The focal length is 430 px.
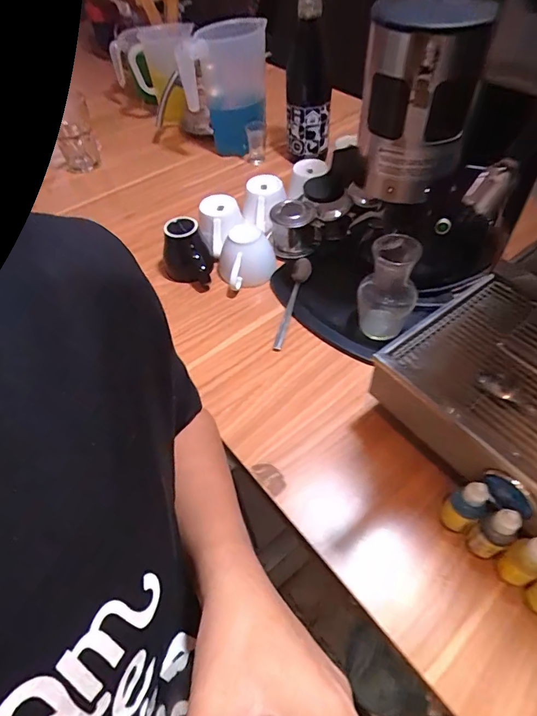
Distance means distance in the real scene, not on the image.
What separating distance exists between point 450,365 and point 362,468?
0.145 meters

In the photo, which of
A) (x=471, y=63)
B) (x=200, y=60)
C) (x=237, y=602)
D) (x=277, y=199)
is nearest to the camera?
(x=237, y=602)

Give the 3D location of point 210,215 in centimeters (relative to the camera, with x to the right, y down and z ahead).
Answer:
(-9.6, -23.5, 70.4)

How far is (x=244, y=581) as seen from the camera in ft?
0.827

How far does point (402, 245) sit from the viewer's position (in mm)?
506

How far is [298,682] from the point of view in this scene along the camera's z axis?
0.212m

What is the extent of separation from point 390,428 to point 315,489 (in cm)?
11.4

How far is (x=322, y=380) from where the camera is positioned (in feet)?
1.805

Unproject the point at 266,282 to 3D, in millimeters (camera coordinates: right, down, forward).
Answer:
(-4, -116, 657)

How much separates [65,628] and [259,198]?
0.664 metres

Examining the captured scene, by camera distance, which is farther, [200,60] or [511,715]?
[200,60]

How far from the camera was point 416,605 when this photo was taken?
0.391 meters

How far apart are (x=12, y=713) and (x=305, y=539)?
30.3 centimetres

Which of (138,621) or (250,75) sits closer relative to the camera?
(138,621)

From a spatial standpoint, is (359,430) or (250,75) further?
(250,75)

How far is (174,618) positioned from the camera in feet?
0.853

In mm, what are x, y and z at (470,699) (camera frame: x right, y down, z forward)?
(166, 280, 350)

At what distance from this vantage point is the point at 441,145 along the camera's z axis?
0.447 m

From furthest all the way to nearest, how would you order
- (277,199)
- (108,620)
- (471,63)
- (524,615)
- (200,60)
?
1. (200,60)
2. (277,199)
3. (471,63)
4. (524,615)
5. (108,620)

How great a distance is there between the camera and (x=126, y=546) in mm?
216

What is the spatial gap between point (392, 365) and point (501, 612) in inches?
9.47

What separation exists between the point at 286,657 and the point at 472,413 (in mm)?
265

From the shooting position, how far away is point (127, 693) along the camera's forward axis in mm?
221
